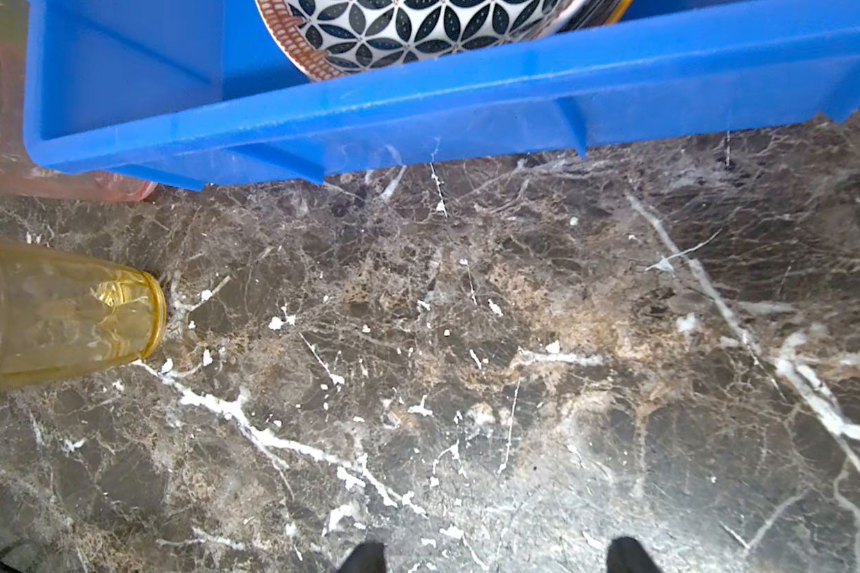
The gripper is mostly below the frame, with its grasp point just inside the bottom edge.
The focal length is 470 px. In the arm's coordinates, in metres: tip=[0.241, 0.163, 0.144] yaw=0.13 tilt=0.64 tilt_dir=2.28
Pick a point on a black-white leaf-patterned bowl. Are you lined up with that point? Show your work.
Black-white leaf-patterned bowl: pixel (351, 20)
Spot straight below the gripper: (601, 429)
Gap right in the image: about -0.111 m
Gap up in the image: about 0.188 m
Image right, in the arm's axes = (cos(yaw), sin(yaw)) = (cos(0.13), sin(0.13)) = (0.992, 0.130)
Image up, in the arm's axes = (-sin(yaw), cos(yaw)) = (-0.130, 0.992)
Move = gap right * image right + gap up * image up = -0.111 * (0.992, 0.130) + 0.188 * (-0.130, 0.992) = (-0.135, 0.172) m
Goal = tip + move = (0.241, 0.163) + (-0.135, 0.172) = (0.106, 0.335) m
Distance to move = sqrt((-0.135)^2 + 0.172^2) = 0.219 m
Lined up (within 0.02 m)? 0.219 >= 0.02, so no
